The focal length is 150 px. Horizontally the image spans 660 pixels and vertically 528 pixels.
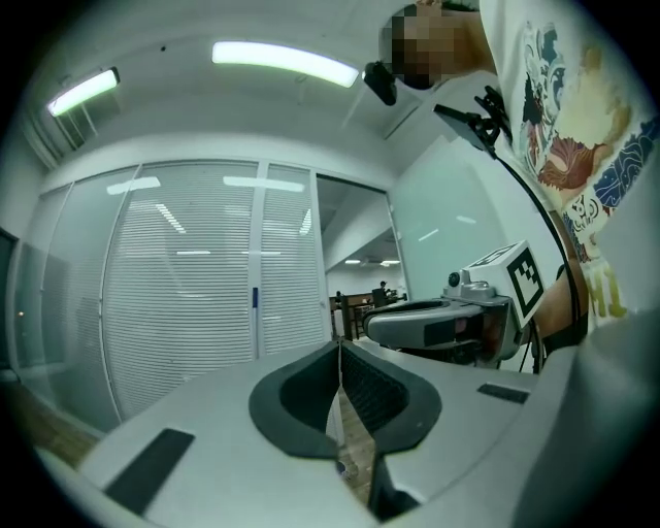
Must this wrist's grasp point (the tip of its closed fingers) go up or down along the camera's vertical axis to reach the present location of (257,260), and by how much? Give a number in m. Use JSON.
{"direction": "up", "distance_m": 0.081}

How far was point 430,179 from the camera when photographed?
1248 mm

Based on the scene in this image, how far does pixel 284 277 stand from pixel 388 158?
2.274m

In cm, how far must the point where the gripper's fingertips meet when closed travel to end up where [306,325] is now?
101.4

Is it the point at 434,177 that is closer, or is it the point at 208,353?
the point at 208,353

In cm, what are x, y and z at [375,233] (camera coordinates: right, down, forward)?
(72.4, -53.9, 263.5)

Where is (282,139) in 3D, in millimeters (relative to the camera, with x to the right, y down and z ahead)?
(-560, -1335, 1354)

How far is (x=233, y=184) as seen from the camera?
1.065 m

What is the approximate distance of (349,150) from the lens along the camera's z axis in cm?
170.0

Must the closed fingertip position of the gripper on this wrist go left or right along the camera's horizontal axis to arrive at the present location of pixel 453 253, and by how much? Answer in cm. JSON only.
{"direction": "right", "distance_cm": 98.5}

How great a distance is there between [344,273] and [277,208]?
365.5 cm

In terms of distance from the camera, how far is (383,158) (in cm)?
195.7

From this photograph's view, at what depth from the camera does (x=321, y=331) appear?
1058 millimetres

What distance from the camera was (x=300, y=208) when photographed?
1.246 metres

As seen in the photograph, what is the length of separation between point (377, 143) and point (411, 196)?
1.303 metres

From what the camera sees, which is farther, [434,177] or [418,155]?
[418,155]

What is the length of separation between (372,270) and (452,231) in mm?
3942

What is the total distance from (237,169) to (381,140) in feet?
7.381

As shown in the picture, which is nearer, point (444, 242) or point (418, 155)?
point (444, 242)

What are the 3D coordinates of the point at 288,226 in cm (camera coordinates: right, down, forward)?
(-35.9, -29.7, 116.3)

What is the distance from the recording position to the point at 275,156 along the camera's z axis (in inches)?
50.19

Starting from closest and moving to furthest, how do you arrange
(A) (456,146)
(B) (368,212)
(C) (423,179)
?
(A) (456,146) → (C) (423,179) → (B) (368,212)

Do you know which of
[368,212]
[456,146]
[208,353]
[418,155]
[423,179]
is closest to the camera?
[208,353]

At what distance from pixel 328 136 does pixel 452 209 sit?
166.1 centimetres

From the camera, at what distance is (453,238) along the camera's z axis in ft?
3.645

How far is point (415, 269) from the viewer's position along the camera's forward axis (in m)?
1.482

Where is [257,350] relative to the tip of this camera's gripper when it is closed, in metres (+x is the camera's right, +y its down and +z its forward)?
(-0.499, 0.494, 0.748)
